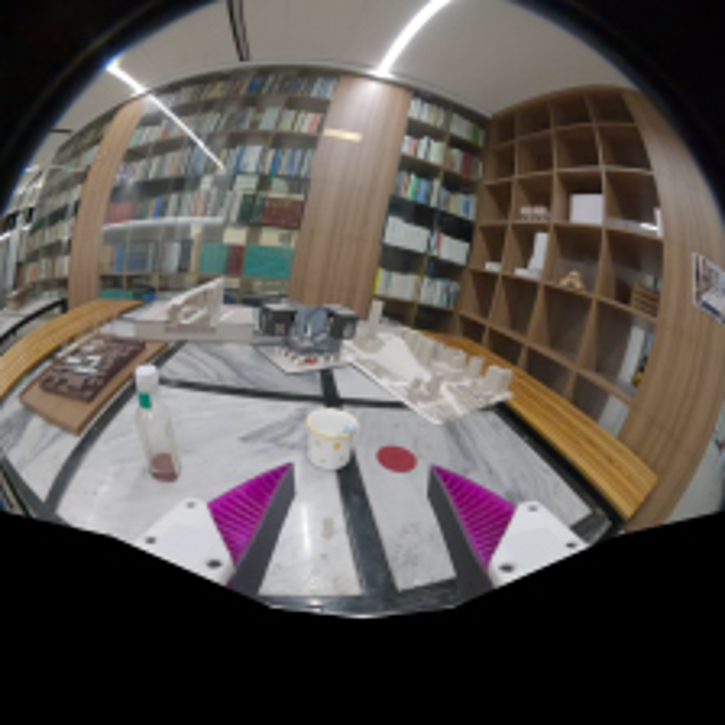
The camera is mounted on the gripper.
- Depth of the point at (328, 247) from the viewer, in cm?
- I'd say 235 cm.
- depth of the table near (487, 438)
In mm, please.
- Around 735 mm.
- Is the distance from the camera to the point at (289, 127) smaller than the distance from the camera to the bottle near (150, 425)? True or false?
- False.
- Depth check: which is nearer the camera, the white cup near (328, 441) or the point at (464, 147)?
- The white cup near (328, 441), it seems.
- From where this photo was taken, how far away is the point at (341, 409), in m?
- The camera is 0.76 m from the point at (341, 409).
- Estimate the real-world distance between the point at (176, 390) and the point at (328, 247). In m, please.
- Somewhere around 2.03 m.
